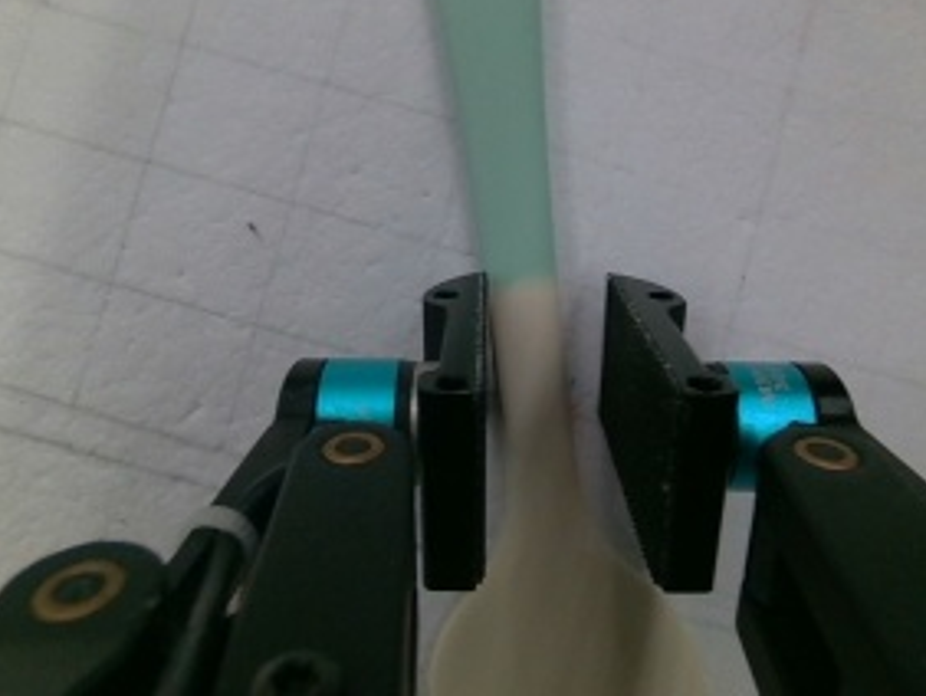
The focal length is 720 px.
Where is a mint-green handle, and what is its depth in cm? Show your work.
Location: (490, 77)
Opposite edges: (457, 97), (545, 87)
Size in pixels = √((545 − 457)² + (97 − 87)²) = 89 px
Actual size ≈ 1.4 cm
Depth = focal length × actual size ÷ size in pixels = 720 × 1.4 ÷ 89 = 11.3 cm
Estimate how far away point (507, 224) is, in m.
0.111
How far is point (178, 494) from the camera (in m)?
0.109
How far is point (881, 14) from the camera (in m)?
0.113
